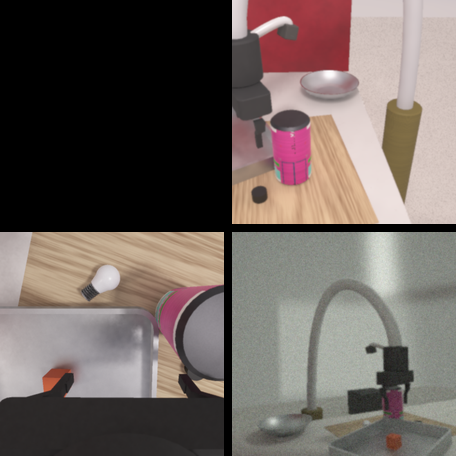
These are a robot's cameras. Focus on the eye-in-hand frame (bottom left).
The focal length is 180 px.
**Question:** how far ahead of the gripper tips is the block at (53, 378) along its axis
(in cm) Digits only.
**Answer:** 4.9

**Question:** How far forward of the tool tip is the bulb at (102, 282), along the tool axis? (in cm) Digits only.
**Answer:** 5.5

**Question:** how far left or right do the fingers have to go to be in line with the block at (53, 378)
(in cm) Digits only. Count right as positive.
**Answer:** -9.2

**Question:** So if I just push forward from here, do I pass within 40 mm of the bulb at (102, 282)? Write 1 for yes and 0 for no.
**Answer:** 0

